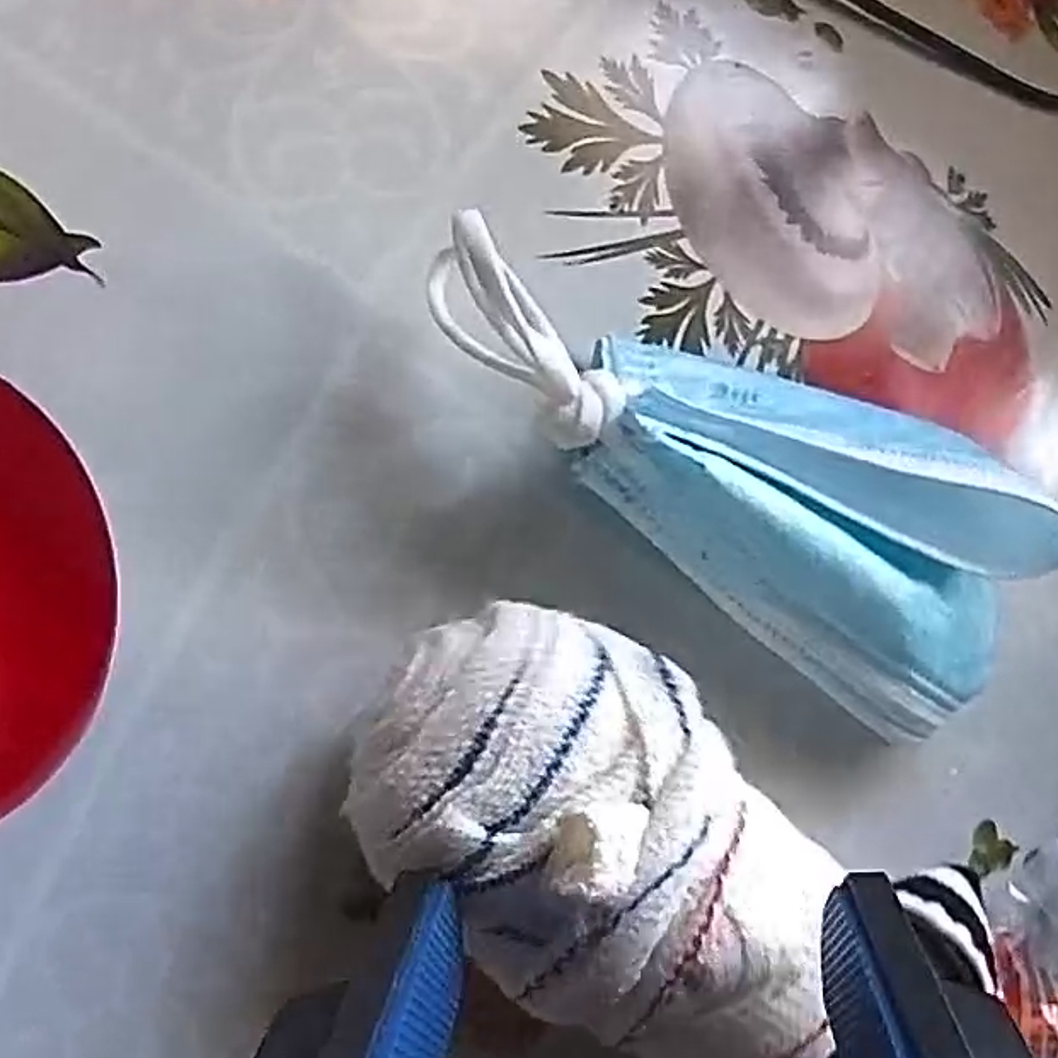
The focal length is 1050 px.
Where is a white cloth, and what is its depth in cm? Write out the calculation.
Location: (643, 903)
Opposite edges: (499, 986), (722, 737)
Size in pixels = √((722 - 499)² + (986 - 737)²) = 334 px
Real size ≈ 4.2 cm
Distance = focal length · real size / size in pixels = 1050 · 4.2 / 334 = 13.2 cm
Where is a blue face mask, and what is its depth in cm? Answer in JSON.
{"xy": [842, 527], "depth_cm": 15.5}
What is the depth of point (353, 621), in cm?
14.8
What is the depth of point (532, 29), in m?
0.161
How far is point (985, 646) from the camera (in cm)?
18.1
